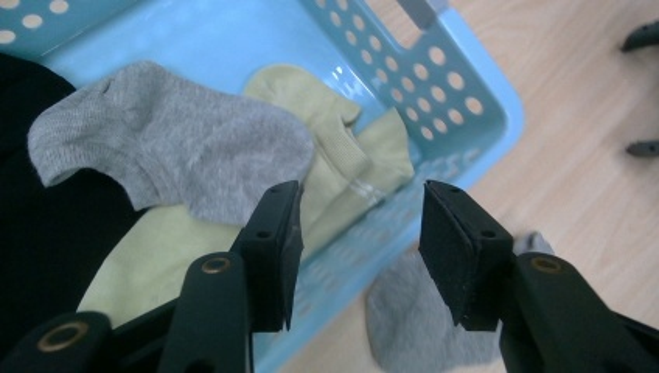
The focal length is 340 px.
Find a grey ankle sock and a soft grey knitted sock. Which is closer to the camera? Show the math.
Grey ankle sock: pixel (417, 341), depth: about 21.8 cm
Soft grey knitted sock: pixel (195, 145), depth: about 19.0 cm
Depths: 19.0 < 21.8
Closer to the camera: soft grey knitted sock
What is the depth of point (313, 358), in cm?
20.7
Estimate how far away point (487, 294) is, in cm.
7.4
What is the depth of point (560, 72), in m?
0.259
